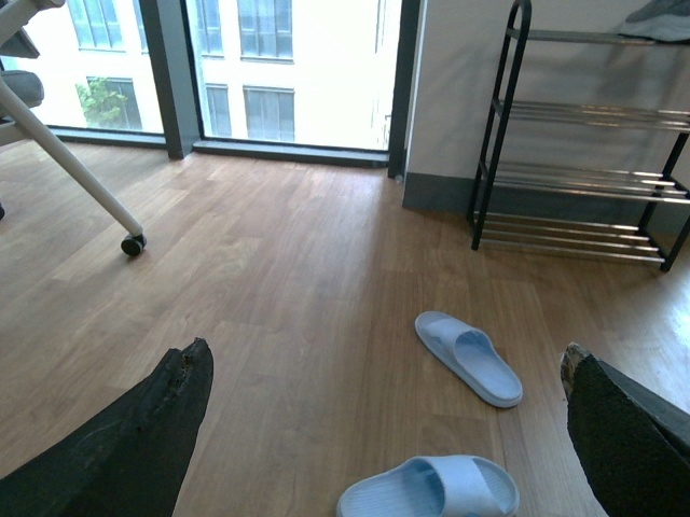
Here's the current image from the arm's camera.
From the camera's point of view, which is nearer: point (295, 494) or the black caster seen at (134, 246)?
point (295, 494)
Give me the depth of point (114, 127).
190.0 centimetres
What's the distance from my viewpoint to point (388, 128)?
165.1 centimetres
